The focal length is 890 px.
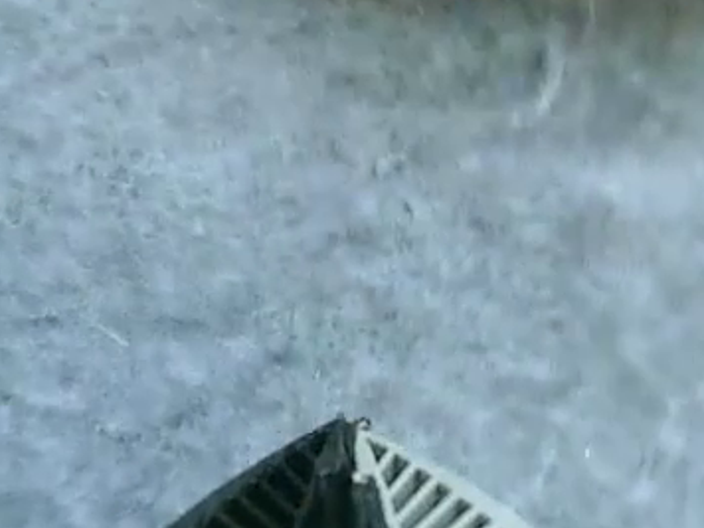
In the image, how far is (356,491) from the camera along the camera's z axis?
0.117 metres

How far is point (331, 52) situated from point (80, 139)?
4.3 cm

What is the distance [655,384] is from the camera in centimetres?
13.9

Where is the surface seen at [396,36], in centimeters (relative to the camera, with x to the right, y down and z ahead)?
(0.8, -3.8, 15.2)

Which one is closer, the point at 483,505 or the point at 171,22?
the point at 483,505

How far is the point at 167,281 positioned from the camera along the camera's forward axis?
0.473ft

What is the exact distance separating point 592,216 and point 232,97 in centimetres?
6.2

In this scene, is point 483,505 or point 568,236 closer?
point 483,505

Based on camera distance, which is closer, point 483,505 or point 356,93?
point 483,505

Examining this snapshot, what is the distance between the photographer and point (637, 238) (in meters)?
0.144

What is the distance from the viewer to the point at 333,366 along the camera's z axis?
5.55 inches

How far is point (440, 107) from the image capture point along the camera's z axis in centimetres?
14.9

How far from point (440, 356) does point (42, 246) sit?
6.5 centimetres

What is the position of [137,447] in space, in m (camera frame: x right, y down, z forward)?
(-0.033, 0.028, 0.139)

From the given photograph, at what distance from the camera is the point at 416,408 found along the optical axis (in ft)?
0.457

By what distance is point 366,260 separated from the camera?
0.144 metres

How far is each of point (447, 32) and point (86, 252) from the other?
0.070 m

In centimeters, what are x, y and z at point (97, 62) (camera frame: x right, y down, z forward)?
(-4.2, -3.3, 15.2)

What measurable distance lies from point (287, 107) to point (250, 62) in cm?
1.0

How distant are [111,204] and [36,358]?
27mm

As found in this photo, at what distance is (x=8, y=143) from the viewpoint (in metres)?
0.149
